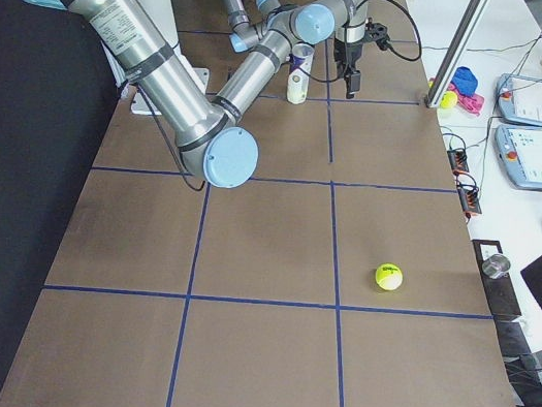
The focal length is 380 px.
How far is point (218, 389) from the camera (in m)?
0.89
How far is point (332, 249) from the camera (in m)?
1.10
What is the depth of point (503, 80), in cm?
164.1
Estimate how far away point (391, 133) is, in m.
1.36
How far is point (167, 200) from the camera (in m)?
1.19
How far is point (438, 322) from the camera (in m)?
0.98
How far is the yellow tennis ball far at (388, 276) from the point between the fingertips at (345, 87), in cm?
54.2
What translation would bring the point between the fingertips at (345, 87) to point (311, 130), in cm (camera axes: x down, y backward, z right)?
8.4, -26.6, -6.3
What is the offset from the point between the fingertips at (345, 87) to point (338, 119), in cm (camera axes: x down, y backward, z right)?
3.8, -29.4, 3.9
